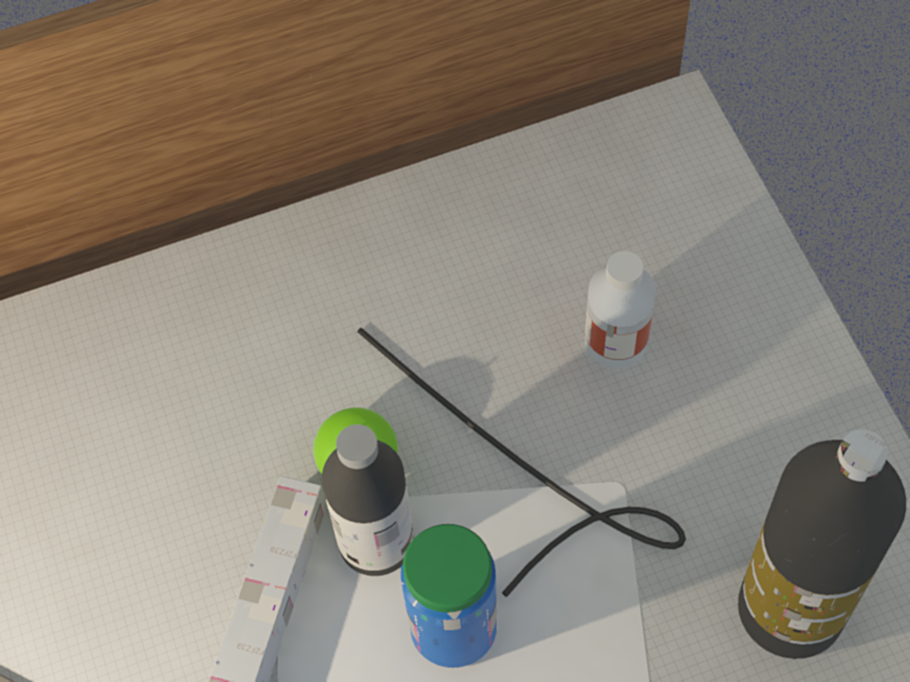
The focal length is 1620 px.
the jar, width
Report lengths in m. 0.07 m
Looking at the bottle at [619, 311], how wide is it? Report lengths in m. 0.06 m
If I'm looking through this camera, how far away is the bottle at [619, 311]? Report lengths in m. 1.35 m
